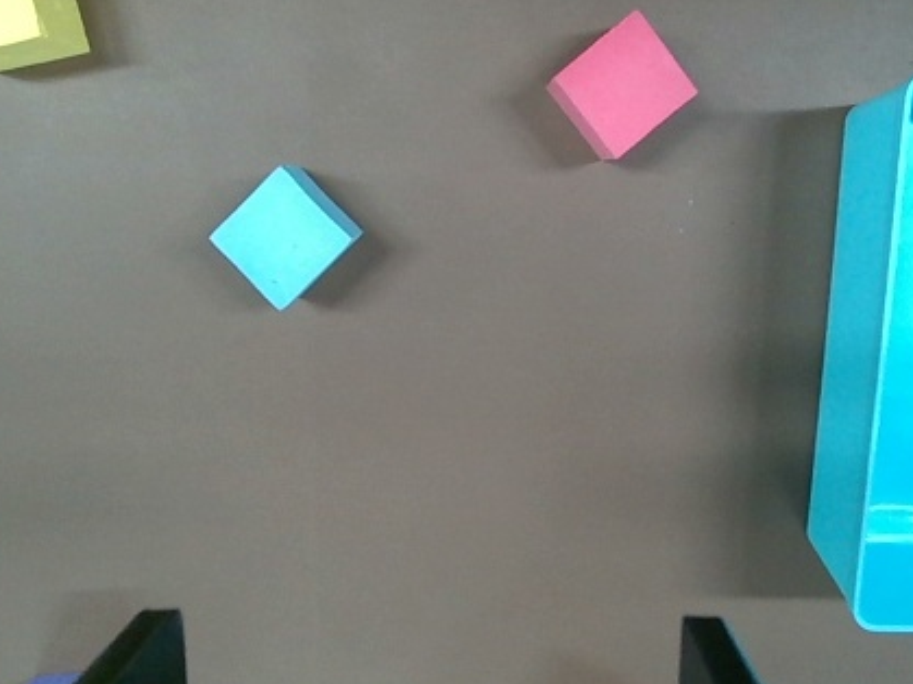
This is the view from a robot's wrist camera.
The gripper is over the blue block near (288, 231) and must go to the pink-red cube near (624, 86). Which way across the image should it move, right or left? right
Were the pink-red cube near (624, 86) swapped with the blue block near (288, 231), would the pink-red cube near (624, 86) move toward the right side of the frame? no
If this photo were flipped upside down, would the pink-red cube near (624, 86) appear below the blue block near (288, 231)? yes
